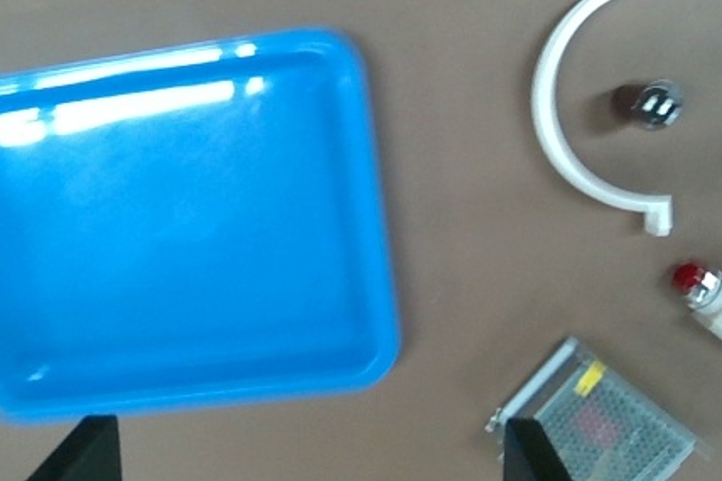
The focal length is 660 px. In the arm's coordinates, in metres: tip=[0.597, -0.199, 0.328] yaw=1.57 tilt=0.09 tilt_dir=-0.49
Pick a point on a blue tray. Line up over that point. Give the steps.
Blue tray: at (157, 225)
Going straight down, the gripper lands at: (356, 219)
Error right in the picture ≈ -0.154 m
Error up in the picture ≈ -0.006 m
Picture right, in the arm's axes = (cos(yaw), sin(yaw)) = (cos(1.57), sin(1.57)) = (0.001, 1.000)
Picture up, in the arm's axes = (-sin(yaw), cos(yaw)) = (-1.000, 0.001)
Move = error right · picture right + error up · picture up = -0.154 · (0.001, 1.000) + (-0.006) · (-1.000, 0.001) = (0.006, -0.154) m
Goal = tip + move = (0.597, -0.199) + (0.006, -0.154) = (0.603, -0.353) m
Distance to move = √(0.006² + (-0.154)²) = 0.154 m
Lined up already (within 0.02 m)? 0.154 ≥ 0.02, so no
